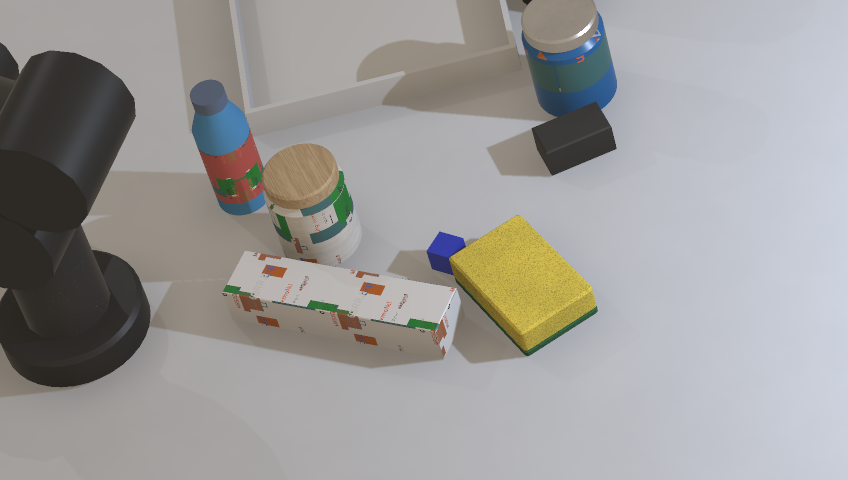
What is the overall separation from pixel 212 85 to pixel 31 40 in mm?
340

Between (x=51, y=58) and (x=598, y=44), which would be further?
(x=598, y=44)

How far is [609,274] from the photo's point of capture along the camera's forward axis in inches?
110.85

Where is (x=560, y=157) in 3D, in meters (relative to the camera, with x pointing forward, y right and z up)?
(2.889, 0.116, 0.070)

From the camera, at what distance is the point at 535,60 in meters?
2.894

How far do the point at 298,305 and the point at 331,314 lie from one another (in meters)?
0.030

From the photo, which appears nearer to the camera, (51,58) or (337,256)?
(51,58)

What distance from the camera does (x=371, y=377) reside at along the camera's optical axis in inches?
110.04

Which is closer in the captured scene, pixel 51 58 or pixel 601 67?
pixel 51 58

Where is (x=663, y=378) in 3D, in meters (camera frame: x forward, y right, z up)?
(2.731, 0.193, -0.112)

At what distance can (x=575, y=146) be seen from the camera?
2.886 meters

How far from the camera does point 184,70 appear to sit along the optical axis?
308.2 centimetres

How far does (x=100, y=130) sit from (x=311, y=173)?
231 mm

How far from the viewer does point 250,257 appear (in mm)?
2861

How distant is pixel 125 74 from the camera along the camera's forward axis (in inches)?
121.84

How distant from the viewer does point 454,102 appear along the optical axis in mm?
2984

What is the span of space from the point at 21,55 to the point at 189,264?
338mm

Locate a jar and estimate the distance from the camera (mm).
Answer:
[567,55], 2879 mm

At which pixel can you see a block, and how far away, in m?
(574, 138), 2.884 m
